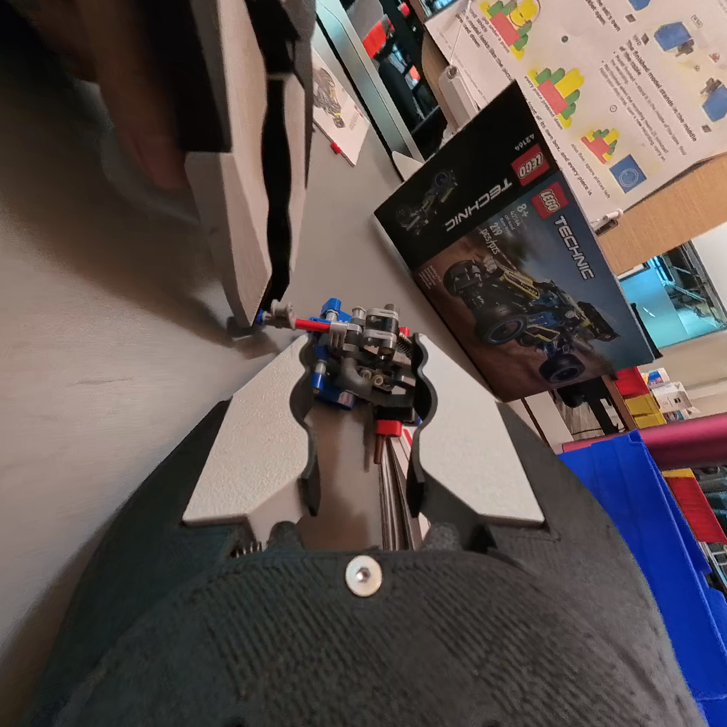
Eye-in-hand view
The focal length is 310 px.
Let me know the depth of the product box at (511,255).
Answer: 269 mm
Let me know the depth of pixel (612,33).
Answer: 307 mm
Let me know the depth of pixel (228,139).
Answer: 90 mm
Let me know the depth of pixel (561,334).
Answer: 292 mm
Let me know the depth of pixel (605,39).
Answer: 308 mm
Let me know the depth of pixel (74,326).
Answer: 101 mm
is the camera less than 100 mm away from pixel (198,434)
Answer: yes
